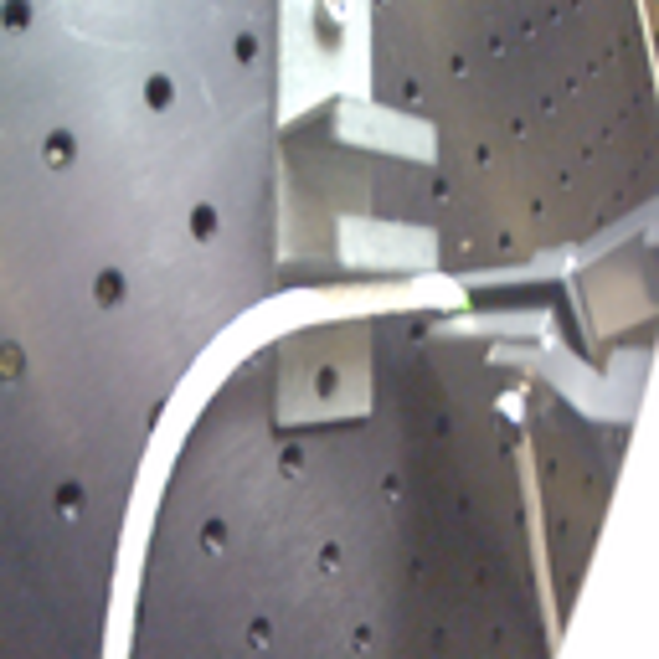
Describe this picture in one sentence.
A blurry close-up shows a thick white cable curving in front of a dark surface full of holes, with a grey metal bracket fixed to it and dark and grey parts on the right.
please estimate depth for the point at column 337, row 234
~4.5 inches
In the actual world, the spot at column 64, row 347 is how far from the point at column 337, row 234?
~2.4 inches
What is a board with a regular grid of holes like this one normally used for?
It is used for fastening parts and fixtures in place.
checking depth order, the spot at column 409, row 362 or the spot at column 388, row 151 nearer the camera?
the spot at column 388, row 151
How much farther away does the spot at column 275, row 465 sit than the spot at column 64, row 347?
~1.2 inches
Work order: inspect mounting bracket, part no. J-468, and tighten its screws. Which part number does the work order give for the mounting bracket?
J-468
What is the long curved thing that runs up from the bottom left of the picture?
It is a thick white cable.
